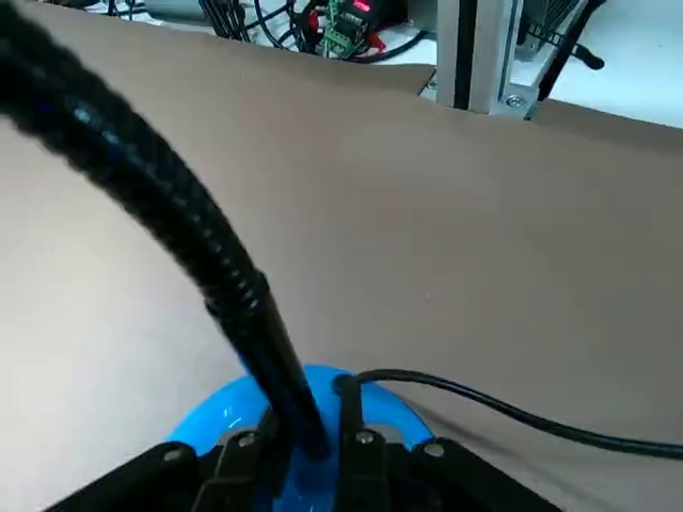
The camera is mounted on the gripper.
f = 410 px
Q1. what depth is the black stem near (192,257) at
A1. around 2.4 inches

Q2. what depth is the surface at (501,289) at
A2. around 8.5 inches

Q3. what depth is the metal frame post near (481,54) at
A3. around 9.7 inches

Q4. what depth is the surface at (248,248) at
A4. around 10.2 inches

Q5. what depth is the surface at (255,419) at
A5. around 7.0 inches

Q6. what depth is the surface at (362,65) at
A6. around 13.6 inches

